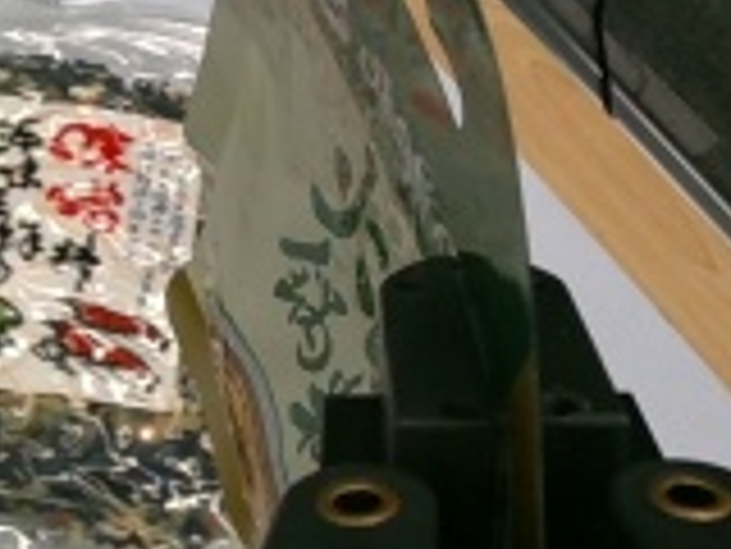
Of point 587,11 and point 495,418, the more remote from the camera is point 587,11.
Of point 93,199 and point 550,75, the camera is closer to point 93,199.
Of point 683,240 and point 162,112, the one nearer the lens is point 162,112.
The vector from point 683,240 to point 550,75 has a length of 10.6 centimetres.
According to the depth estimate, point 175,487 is 31.7 centimetres from the camera.
